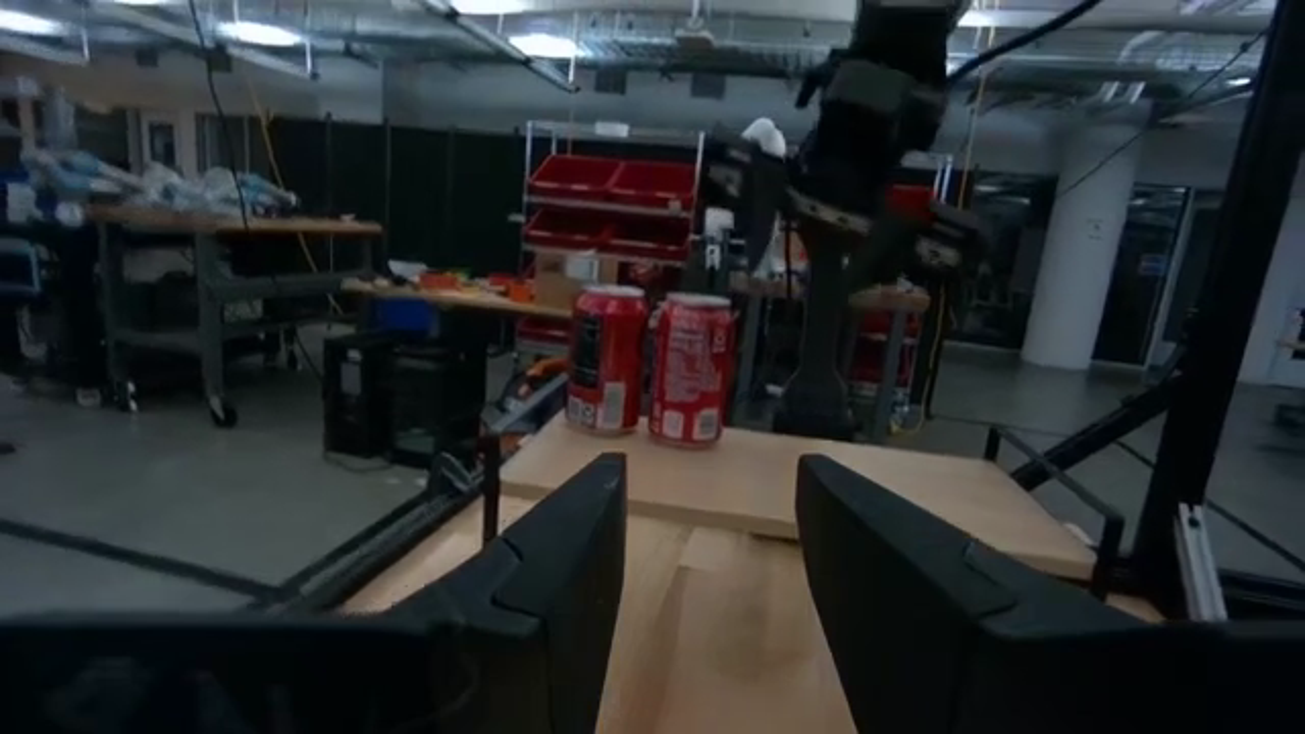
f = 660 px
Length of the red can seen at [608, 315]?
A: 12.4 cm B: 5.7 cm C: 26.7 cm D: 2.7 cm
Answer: A
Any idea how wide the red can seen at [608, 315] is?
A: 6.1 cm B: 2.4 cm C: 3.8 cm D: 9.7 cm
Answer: A
